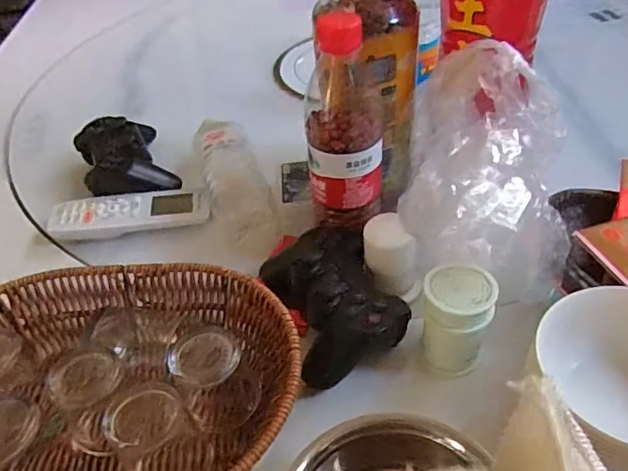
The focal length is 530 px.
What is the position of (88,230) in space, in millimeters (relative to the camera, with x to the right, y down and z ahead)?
(-229, -3, 556)

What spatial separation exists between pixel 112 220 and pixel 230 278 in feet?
0.696

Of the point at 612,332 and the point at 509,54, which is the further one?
the point at 509,54

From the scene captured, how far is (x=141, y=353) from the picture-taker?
1.390 feet

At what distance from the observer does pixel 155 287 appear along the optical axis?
16.81 inches

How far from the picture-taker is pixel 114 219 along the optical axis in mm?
558

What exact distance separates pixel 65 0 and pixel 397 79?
3.479ft

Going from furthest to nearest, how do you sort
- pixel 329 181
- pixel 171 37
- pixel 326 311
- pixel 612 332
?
pixel 171 37
pixel 329 181
pixel 326 311
pixel 612 332

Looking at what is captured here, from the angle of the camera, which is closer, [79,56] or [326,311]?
[326,311]

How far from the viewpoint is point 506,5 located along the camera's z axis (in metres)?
0.421

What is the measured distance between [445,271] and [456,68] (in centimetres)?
17.6

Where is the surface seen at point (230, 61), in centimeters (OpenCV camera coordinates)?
(-14.8, -30.5, 100.4)

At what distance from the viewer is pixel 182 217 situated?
1.833ft

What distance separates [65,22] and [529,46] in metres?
1.005

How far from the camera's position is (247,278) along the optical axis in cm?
40.0

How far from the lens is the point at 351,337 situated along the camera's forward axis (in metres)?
0.381

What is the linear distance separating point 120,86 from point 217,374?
657 mm

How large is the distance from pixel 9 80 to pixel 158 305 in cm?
74.1

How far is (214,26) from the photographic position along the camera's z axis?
3.606ft

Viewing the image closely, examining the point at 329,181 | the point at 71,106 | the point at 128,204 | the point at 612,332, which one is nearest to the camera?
the point at 612,332

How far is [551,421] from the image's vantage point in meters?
0.155

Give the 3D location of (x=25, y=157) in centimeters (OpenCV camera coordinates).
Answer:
(-37.1, -9.7, 71.8)

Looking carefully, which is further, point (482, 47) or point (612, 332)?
point (482, 47)
